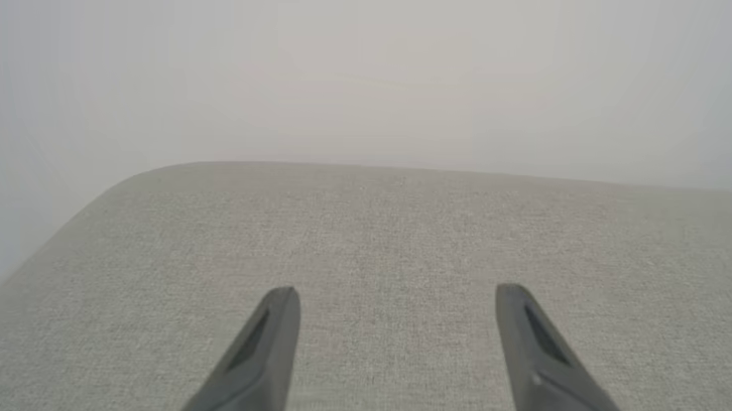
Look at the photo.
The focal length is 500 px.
> Is the spot at column 92, row 9 out past 84 centimeters from the camera?
No.
> Compute the depth of the spot at column 387, row 353 in camera coordinates. Measure in cm.
The camera is 26.4 centimeters from the spot at column 387, row 353.
> I'd like to know the distance between the spot at column 387, row 353 and the spot at column 287, row 265. Measure in cm.
They're about 10.1 centimeters apart.
> How far does the spot at column 673, row 406 lie from the point of view of this shot in cm?
It's about 22.8 centimeters away.
